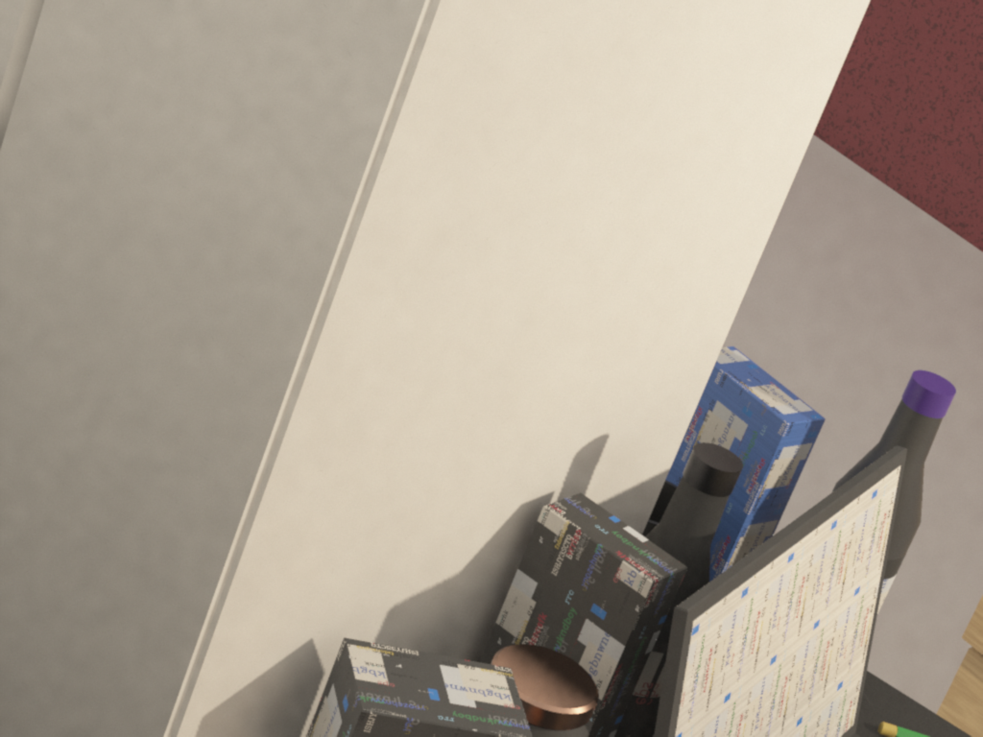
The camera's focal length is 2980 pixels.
How much distance lies between the point at (198,228) and the point at (126,581), point to point?
A. 0.29 m
B. 0.19 m
Answer: B.
The point at (420,594) or the point at (198,228), which one's closer?
A. the point at (420,594)
B. the point at (198,228)
Answer: B.
how far is it the point at (772,368) to the point at (28,532)
A. 4.15 m
B. 2.71 m
Answer: B.
Which object, the point at (772,368) or the point at (28,532), has more distance to the camera?
A. the point at (772,368)
B. the point at (28,532)
Answer: A.
